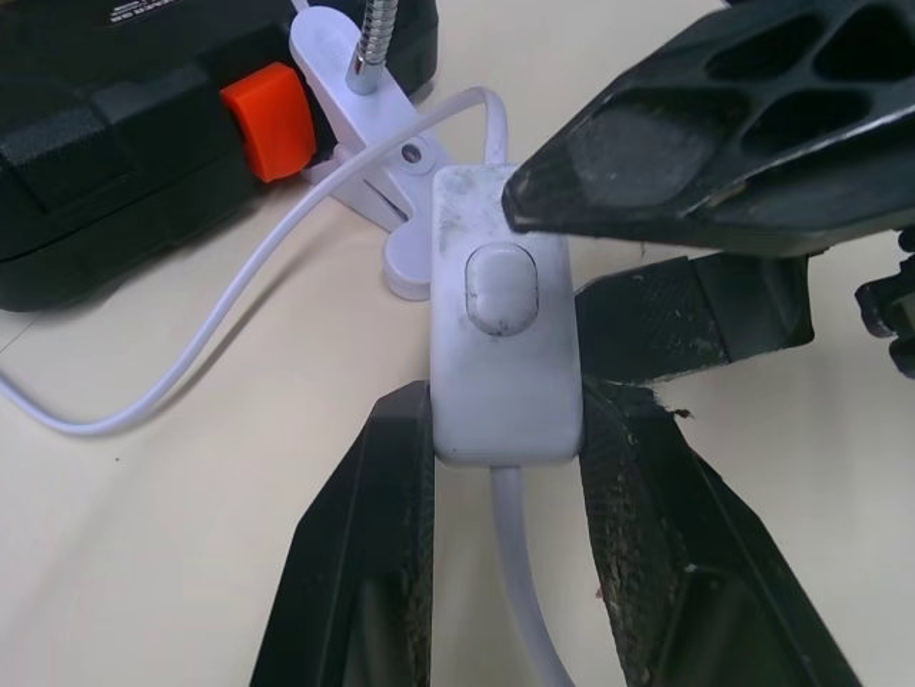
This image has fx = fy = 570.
Q: How far does the small white oblong rocker switch @ <499, 328> lie from the point of view of this shot?
A: 9 centimetres.
Q: Ignore everything else; how wide is the small white oblong rocker switch @ <499, 328>?
A: 2 centimetres.
